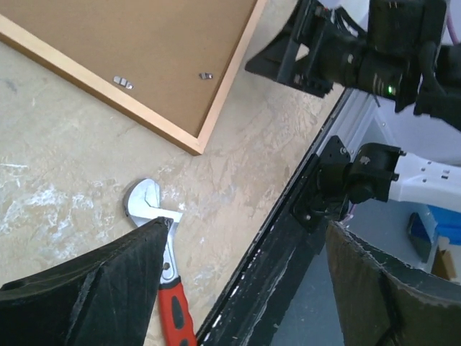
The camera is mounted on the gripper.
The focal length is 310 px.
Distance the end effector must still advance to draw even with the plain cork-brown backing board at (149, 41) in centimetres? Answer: 29.1
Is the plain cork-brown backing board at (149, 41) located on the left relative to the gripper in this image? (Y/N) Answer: Y
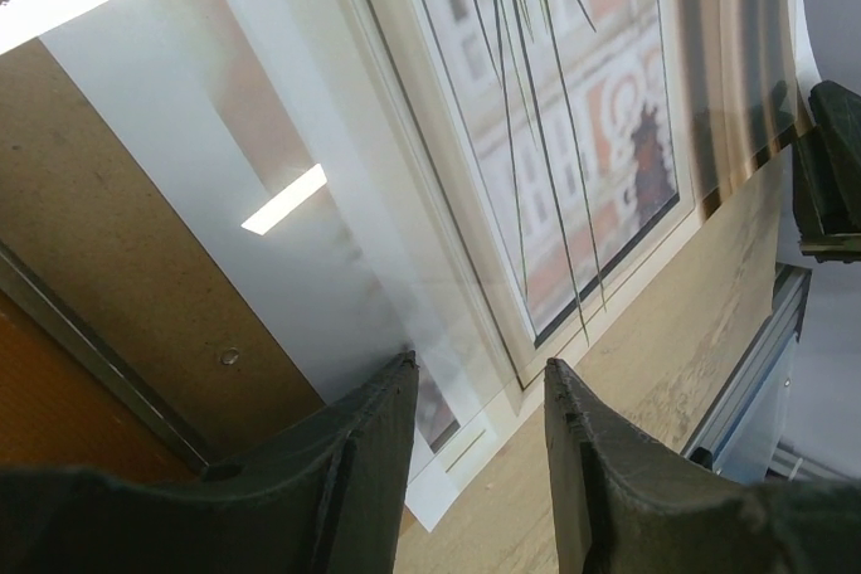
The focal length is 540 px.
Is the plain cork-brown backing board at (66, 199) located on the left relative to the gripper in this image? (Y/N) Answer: Y
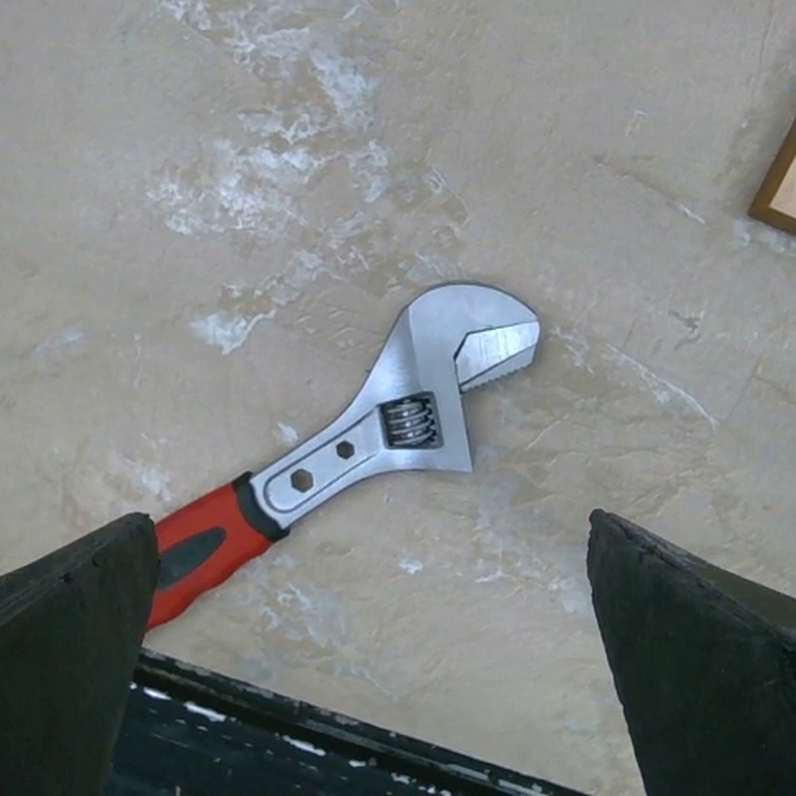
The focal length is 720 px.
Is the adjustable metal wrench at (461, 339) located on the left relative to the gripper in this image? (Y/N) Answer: N
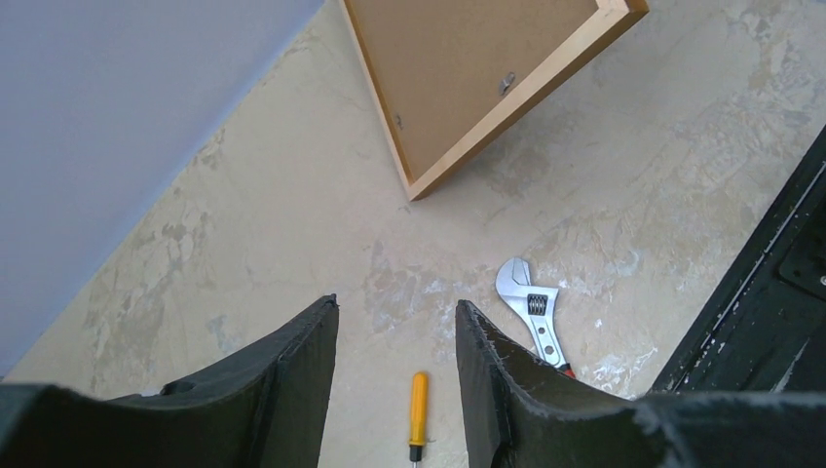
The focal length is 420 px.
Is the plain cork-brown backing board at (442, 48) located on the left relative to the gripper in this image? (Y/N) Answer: N
